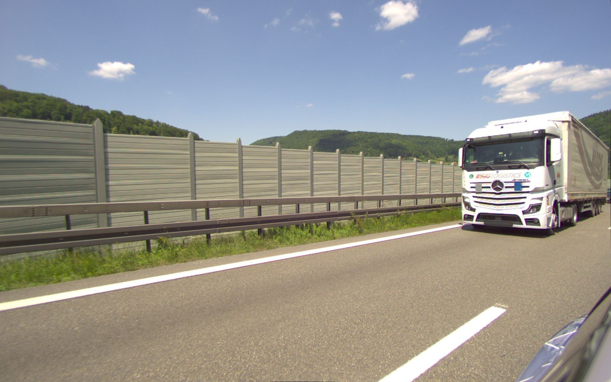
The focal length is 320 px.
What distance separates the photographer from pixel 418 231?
10.5 m

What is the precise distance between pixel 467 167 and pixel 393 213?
2.95 m

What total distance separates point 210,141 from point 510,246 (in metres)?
10.2

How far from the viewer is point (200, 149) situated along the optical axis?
11.9 metres

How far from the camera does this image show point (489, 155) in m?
11.7

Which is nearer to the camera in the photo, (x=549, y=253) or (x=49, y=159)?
(x=549, y=253)

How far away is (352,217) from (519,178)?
5.26m

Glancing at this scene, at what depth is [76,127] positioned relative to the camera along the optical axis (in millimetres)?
9300

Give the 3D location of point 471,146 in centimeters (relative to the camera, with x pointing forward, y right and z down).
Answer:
(1115, 601, -139)

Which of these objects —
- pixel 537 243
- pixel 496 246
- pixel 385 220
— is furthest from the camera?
pixel 385 220

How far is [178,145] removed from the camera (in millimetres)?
11329

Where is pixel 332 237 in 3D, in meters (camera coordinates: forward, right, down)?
(8.91, 0.88, 1.36)

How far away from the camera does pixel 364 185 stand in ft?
60.3

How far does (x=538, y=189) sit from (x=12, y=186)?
14.7 m

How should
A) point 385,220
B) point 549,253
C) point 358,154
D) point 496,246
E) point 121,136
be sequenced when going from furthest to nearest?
point 358,154 > point 385,220 > point 121,136 > point 496,246 > point 549,253

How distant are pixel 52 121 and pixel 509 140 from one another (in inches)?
582

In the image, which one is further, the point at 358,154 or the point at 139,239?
the point at 358,154

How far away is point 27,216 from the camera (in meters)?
5.33

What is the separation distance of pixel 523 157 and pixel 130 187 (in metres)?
13.8

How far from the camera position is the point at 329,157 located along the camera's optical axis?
1635 centimetres

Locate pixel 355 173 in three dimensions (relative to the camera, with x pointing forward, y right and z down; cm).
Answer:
(1780, 307, -77)

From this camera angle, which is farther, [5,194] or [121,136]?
[121,136]

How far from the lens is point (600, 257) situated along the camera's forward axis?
6.78 metres
